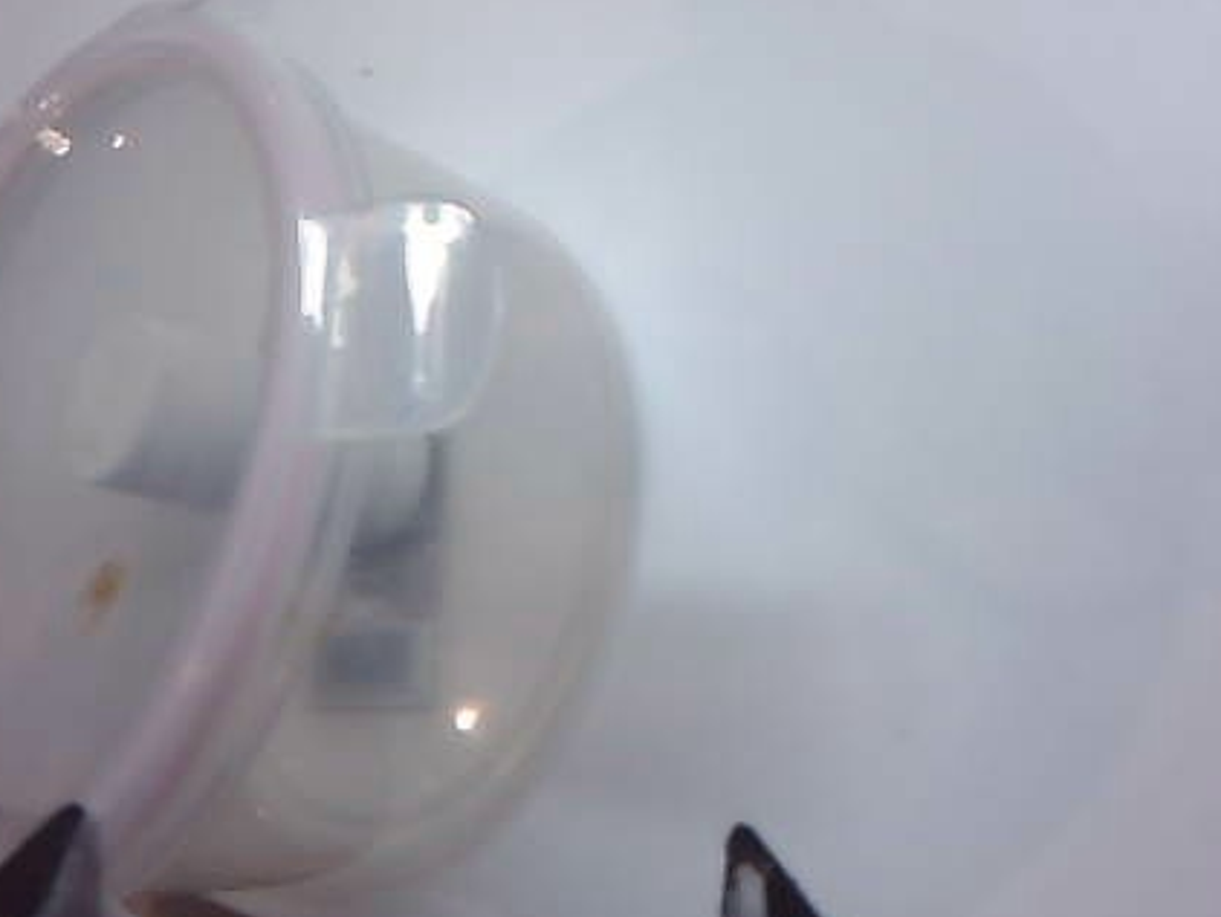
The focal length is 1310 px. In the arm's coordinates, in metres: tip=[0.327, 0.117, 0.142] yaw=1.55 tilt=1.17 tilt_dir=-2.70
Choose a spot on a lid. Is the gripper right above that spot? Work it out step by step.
Lid: at (160, 313)
Where the gripper would land: (1108, 869)
Error right in the picture ≈ -0.129 m
Error up in the picture ≈ 0.091 m
Picture right, in the arm's axes = (cos(yaw), sin(yaw)) = (cos(1.55), sin(1.55)) = (0.021, 1.000)
Picture up, in the arm's axes = (-sin(yaw), cos(yaw)) = (-1.000, 0.021)
Move = error right · picture right + error up · picture up = -0.129 · (0.021, 1.000) + 0.091 · (-1.000, 0.021) = (-0.094, -0.127) m
Target = tip + move = (0.327, 0.117) + (-0.094, -0.127) = (0.233, -0.010) m
Distance to move = √((-0.094)² + (-0.127)²) = 0.158 m
Lined up (within 0.02 m)? 0.158 ≥ 0.02, so no
